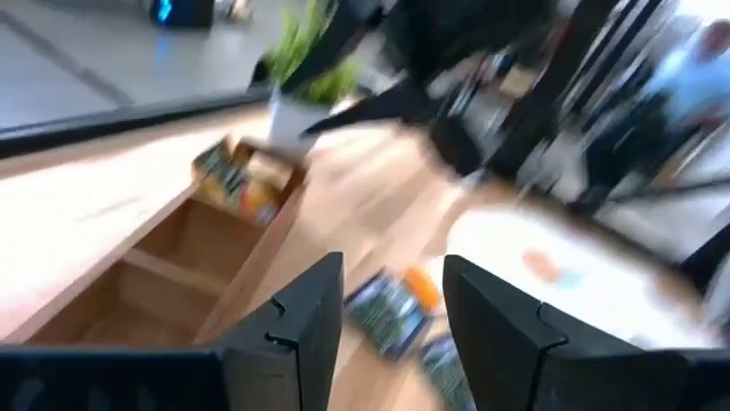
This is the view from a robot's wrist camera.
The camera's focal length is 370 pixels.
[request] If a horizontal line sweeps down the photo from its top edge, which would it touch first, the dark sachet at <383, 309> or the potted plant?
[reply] The potted plant
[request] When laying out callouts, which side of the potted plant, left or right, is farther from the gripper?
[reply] Left
